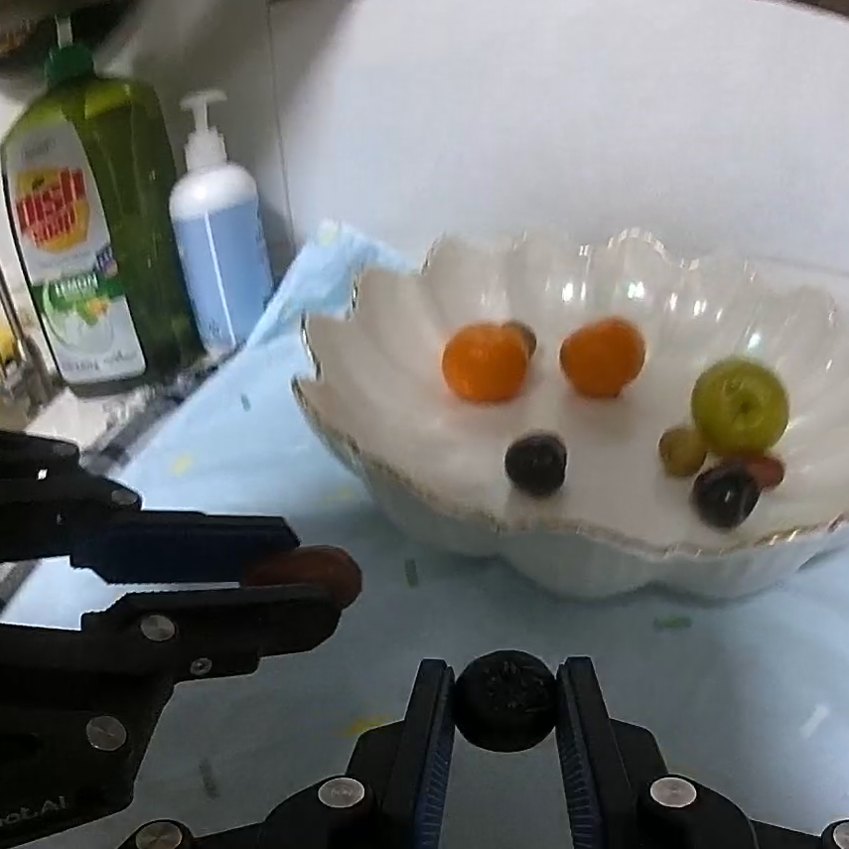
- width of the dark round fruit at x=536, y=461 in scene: 26 mm
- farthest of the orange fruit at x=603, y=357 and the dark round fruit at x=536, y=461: the orange fruit
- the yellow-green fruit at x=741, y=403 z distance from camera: 261 mm
